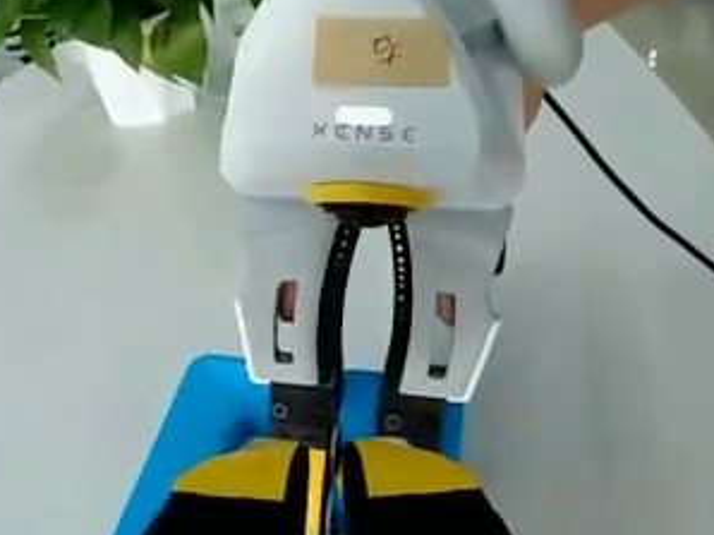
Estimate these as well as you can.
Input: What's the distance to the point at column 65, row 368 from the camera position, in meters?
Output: Roughly 0.285 m.
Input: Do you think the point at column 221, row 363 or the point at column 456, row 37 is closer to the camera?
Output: The point at column 456, row 37.
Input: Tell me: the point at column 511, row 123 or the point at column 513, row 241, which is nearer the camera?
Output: The point at column 511, row 123.
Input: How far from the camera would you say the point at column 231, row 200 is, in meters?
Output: Roughly 0.408 m.
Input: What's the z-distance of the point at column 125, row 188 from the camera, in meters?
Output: Roughly 0.440 m.
